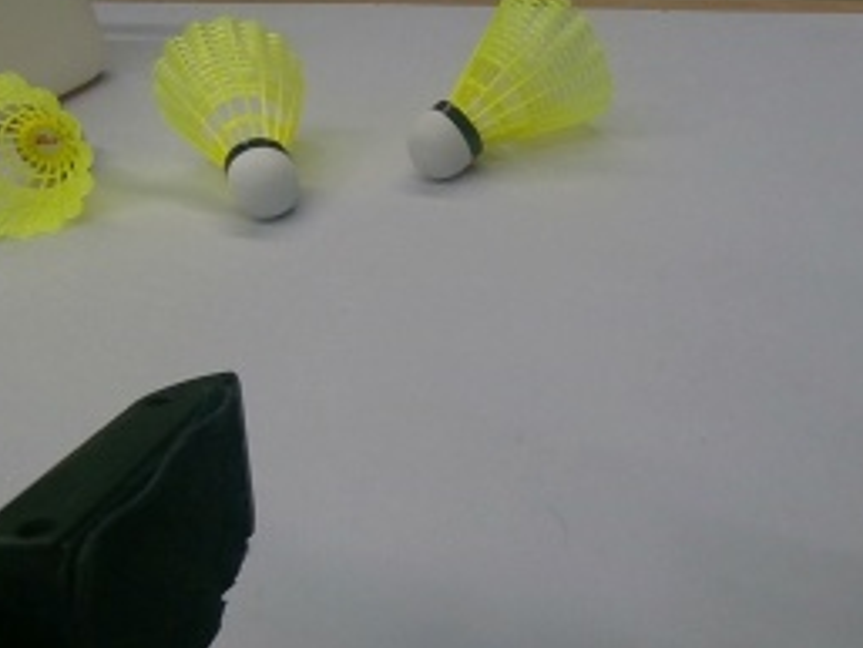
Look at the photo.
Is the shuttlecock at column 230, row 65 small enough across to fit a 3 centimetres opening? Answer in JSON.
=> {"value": false}
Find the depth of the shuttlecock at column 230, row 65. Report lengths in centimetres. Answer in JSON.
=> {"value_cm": 29.0}
